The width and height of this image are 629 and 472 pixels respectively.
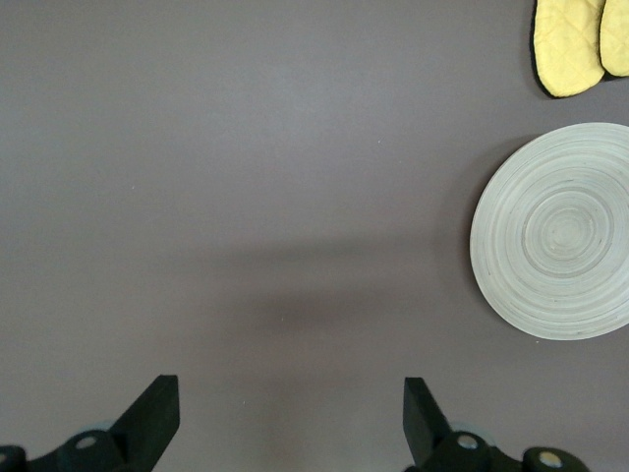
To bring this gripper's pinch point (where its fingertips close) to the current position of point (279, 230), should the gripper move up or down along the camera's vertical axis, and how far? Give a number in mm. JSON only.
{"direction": "up", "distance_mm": 76}

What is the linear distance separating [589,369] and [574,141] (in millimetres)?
353

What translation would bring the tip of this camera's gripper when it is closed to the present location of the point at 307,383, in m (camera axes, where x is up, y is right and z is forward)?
(-0.159, -0.006, 0.420)

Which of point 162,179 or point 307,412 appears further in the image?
point 307,412

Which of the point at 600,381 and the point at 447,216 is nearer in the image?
the point at 447,216

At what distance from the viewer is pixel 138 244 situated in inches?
21.29

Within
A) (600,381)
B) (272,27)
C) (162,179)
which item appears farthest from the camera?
(600,381)

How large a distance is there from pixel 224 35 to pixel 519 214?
460mm

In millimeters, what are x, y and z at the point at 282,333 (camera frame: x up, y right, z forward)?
(-139, -52, 567)

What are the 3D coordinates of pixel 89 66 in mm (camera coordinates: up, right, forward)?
(228, -299, 496)

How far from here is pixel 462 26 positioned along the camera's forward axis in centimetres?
49.0

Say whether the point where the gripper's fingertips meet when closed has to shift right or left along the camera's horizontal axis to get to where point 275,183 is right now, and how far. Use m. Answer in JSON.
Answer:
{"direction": "left", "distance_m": 0.047}

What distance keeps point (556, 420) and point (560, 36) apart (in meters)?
0.56

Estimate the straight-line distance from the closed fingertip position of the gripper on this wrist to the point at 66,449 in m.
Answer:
0.09

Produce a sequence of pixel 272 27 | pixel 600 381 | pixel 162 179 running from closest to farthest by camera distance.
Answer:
1. pixel 272 27
2. pixel 162 179
3. pixel 600 381

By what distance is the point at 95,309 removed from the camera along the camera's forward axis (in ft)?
1.83

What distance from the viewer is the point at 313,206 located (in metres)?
0.53

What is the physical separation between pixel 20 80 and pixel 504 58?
0.64 m

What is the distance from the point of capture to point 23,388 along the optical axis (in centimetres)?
58.3

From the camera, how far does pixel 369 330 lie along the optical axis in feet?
1.86

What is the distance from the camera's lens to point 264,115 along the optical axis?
1.668ft

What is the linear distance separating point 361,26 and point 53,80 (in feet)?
1.35

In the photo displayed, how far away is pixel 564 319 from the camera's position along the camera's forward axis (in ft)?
1.78

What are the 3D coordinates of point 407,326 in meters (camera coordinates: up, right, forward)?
(-0.130, 0.134, 0.568)

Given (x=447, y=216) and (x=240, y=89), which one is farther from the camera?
(x=447, y=216)

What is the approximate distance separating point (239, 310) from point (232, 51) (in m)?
0.35

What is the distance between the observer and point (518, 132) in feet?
1.70
